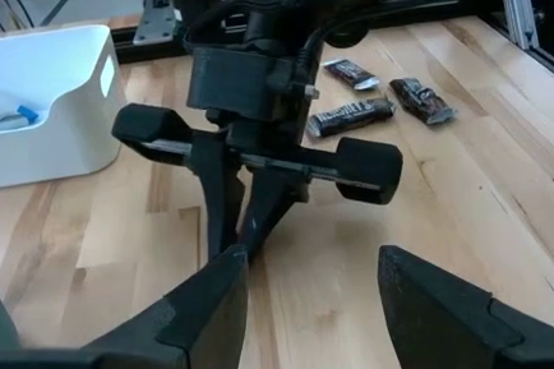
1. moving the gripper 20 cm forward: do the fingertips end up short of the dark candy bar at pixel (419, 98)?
yes
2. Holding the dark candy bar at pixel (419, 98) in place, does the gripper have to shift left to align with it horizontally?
no
